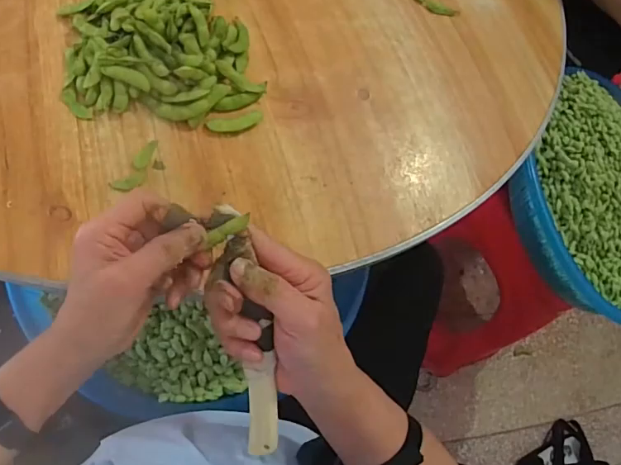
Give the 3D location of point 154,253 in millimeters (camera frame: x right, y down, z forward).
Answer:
(-96, 13, 304)

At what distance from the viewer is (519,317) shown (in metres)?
0.86

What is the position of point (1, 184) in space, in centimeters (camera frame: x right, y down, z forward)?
(-25.8, -4.3, 37.2)

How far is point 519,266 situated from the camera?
2.647 feet

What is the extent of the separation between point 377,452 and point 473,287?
103.6 centimetres

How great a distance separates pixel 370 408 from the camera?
0.35 metres

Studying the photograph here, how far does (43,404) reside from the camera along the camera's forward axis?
0.963ft

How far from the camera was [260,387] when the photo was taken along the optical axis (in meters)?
0.35

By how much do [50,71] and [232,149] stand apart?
0.624ft

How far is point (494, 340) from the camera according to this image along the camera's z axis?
93.8cm

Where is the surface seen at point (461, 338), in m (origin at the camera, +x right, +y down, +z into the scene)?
(0.312, 0.201, 0.975)

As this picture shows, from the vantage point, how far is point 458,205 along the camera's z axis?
46.7cm

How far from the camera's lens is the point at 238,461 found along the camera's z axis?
1.281 ft

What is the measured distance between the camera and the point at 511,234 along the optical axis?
795mm
